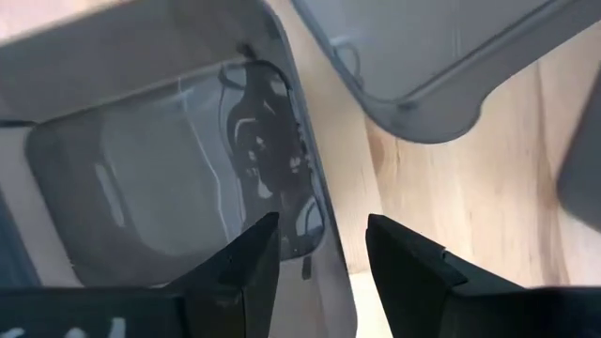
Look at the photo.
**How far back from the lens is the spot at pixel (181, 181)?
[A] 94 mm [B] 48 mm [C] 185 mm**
[C] 185 mm

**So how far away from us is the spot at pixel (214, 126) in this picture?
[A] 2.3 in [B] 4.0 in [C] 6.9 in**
[C] 6.9 in

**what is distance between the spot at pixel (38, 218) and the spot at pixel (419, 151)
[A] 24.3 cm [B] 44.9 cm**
[A] 24.3 cm

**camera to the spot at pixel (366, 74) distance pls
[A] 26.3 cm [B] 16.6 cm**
[B] 16.6 cm

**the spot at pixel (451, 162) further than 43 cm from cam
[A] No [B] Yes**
[A] No

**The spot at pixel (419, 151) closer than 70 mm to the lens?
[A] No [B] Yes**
[A] No

